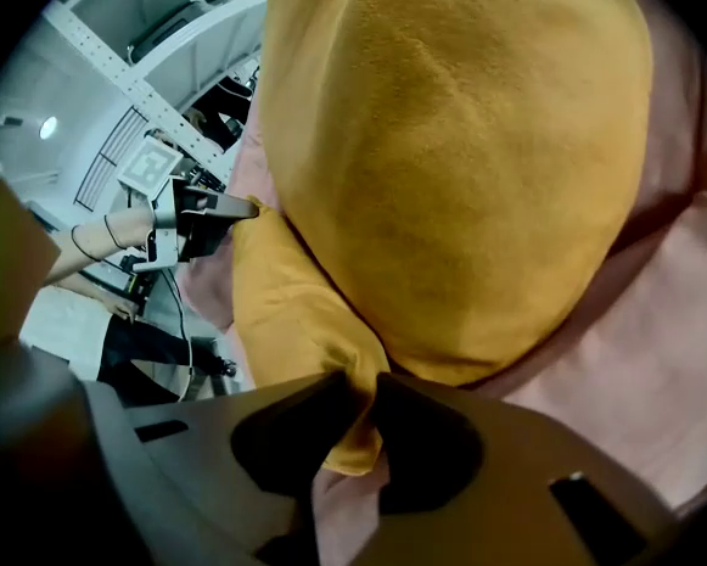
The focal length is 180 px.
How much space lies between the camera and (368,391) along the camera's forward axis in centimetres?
9.4

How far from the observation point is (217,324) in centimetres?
36.4

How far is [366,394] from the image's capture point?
0.307 feet

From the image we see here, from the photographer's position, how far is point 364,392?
9.4 centimetres
